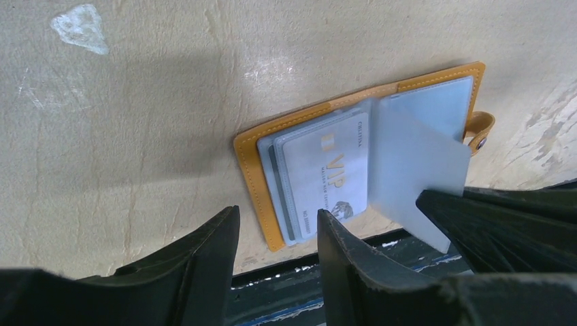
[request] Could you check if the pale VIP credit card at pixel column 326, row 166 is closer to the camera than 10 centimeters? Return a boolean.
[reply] False
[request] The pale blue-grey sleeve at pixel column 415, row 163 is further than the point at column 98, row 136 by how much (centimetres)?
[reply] 4.0 centimeters
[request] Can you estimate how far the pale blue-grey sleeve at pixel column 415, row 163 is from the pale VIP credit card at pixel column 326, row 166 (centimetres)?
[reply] 5.2 centimeters
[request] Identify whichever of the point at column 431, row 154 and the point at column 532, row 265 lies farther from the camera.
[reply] The point at column 431, row 154
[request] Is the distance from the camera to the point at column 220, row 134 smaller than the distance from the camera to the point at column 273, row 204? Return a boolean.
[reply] True
